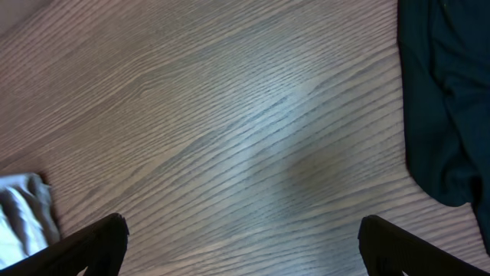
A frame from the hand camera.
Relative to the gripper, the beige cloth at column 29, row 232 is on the left.
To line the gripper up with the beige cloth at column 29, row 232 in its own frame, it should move 28.4 centimetres left and 18.0 centimetres down.
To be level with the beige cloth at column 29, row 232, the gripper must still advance 17.1 centimetres.
